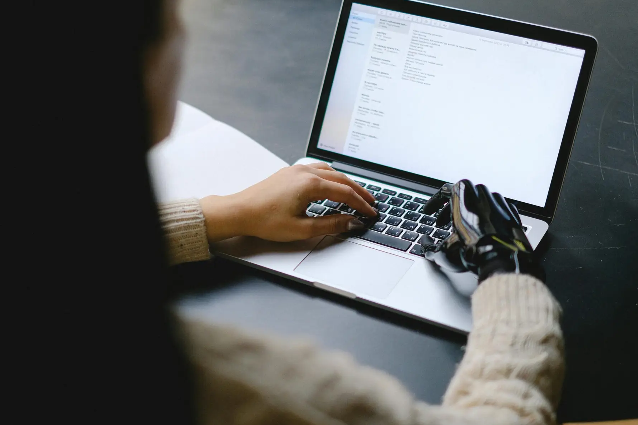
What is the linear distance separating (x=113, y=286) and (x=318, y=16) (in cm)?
130

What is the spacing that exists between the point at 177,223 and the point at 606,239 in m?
0.61

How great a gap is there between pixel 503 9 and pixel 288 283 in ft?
3.34

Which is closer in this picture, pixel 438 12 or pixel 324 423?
pixel 324 423

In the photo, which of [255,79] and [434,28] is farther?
[255,79]

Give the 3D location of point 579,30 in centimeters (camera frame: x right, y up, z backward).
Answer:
(61, 43, -124)

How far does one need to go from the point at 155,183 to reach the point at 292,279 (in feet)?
1.49

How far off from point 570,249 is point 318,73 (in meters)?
0.68

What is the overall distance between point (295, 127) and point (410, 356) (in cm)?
58

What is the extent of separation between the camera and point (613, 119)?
3.33 feet

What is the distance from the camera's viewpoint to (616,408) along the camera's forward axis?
552mm

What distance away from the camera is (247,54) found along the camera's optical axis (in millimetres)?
1269

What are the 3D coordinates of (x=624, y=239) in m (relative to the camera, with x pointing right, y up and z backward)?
(0.45, -0.04, -0.77)

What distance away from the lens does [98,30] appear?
8.6 inches

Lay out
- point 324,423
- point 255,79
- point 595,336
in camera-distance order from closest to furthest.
point 324,423, point 595,336, point 255,79

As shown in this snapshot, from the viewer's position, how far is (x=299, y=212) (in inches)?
28.9

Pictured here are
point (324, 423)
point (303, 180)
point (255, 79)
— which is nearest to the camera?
point (324, 423)

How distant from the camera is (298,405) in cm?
33

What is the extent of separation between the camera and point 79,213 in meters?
0.23

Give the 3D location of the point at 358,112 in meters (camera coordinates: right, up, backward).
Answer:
(0.06, 0.16, -0.87)

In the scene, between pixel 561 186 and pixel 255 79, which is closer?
pixel 561 186

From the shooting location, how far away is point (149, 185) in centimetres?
25

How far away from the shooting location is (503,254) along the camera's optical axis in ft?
1.95
